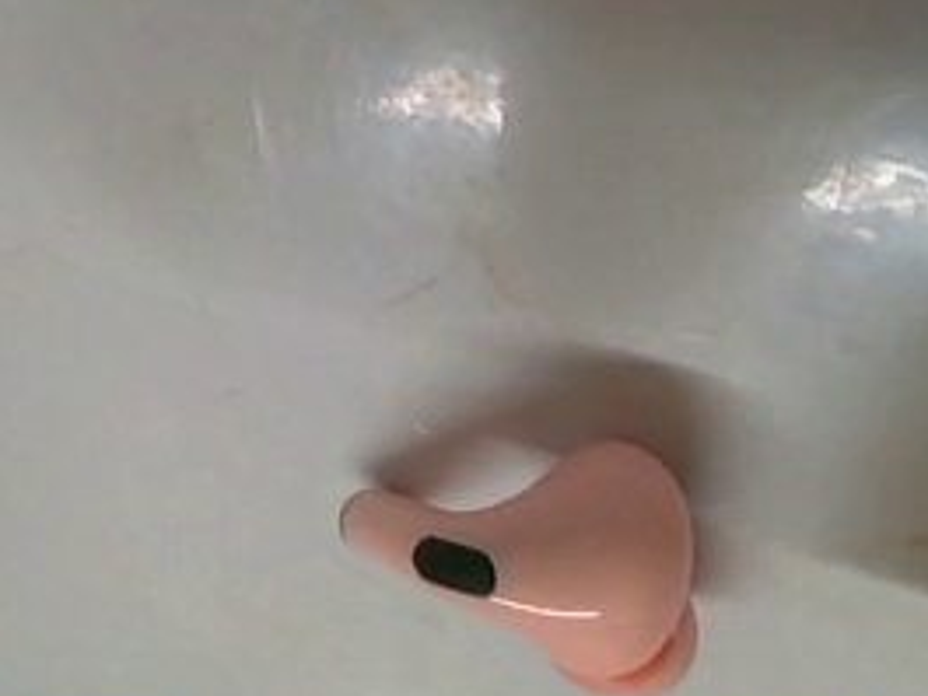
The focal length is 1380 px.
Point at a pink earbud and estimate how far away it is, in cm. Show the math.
Pixel: (583, 564)
Opposite edges: (497, 618), (604, 442)
Apparent size = √((604 − 497)² + (618 − 442)²) = 206 px
Physical size ≈ 1.5 cm
Depth = focal length × physical size / apparent size = 1380 × 1.5 / 206 = 10.0 cm
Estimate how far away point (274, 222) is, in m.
0.106
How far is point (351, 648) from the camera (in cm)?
13.4
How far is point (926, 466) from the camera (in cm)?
9.3
